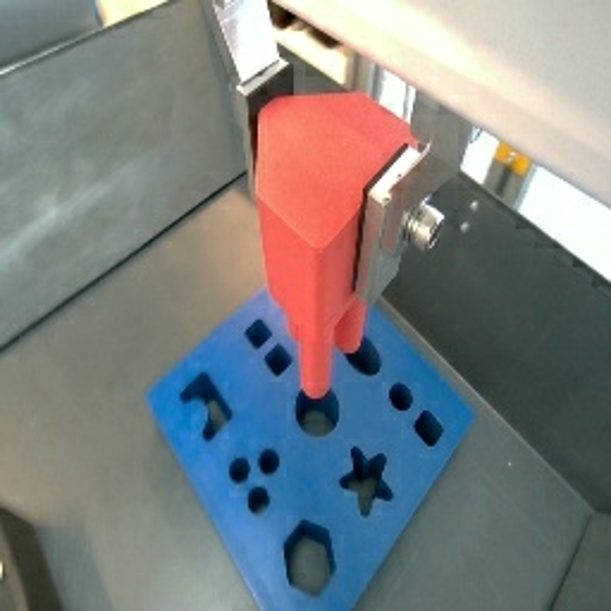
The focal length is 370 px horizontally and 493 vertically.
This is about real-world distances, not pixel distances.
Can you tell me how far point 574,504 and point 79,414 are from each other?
1.682 feet

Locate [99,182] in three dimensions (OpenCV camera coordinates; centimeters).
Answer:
(-25.9, -12.0, 48.0)

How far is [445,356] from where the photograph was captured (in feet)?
1.42

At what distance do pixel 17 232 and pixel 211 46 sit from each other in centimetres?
31.5

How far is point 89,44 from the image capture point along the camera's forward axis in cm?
44.6

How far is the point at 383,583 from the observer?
33.0 centimetres

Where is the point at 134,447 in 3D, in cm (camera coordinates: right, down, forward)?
(-17.1, 11.1, 38.6)

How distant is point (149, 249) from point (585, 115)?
0.52 meters

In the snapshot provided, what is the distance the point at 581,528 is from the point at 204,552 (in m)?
0.36

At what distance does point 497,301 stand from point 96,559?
16.55 inches

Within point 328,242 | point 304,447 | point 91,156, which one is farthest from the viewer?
point 91,156

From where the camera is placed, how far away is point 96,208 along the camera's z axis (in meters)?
0.48

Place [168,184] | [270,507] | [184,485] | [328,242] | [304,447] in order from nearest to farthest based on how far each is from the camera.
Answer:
[328,242]
[270,507]
[304,447]
[184,485]
[168,184]

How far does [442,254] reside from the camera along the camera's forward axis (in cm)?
38.7

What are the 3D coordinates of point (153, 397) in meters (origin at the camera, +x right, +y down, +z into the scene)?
(-0.139, 0.067, 0.357)

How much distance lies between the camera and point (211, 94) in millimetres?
549

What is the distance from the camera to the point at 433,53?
0.07 metres

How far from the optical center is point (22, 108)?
42.5cm

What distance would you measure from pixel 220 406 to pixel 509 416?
0.31m

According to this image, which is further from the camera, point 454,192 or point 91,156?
point 91,156

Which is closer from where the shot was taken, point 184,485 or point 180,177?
point 184,485

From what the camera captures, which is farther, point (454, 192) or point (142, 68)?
point (142, 68)

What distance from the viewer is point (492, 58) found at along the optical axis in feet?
0.20
